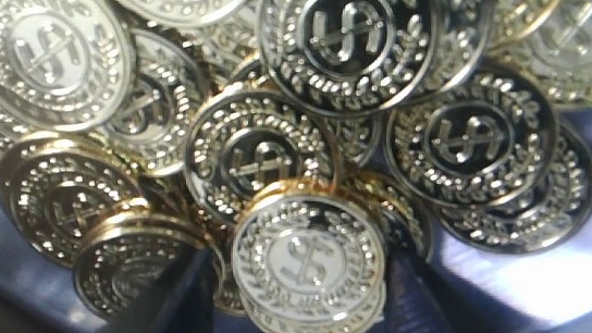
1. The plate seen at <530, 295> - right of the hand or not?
yes
